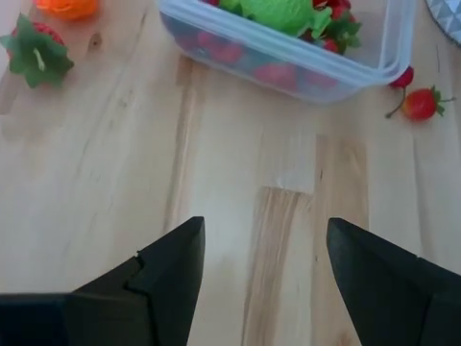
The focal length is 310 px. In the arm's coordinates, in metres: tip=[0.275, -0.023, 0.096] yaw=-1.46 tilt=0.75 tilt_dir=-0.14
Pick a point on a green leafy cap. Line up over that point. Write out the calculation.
Green leafy cap: pixel (34, 53)
Where the gripper would land: (222, 259)
Error right in the picture: about -0.121 m
Error up in the picture: about 0.113 m
Picture right, in the arm's axes = (cos(yaw), sin(yaw)) = (cos(-1.46), sin(-1.46)) = (0.111, -0.994)
Picture up, in the arm's axes = (-sin(yaw), cos(yaw)) = (0.994, 0.111)
Move = error right * picture right + error up * picture up = -0.121 * (0.111, -0.994) + 0.113 * (0.994, 0.111) = (0.099, 0.133) m
New position = tip + move = (0.275, -0.023) + (0.099, 0.133) = (0.374, 0.110) m
Distance to move = sqrt(0.099^2 + 0.133^2) = 0.166 m
Lined up before the move (within 0.02 m)? 0.166 >= 0.02, so no
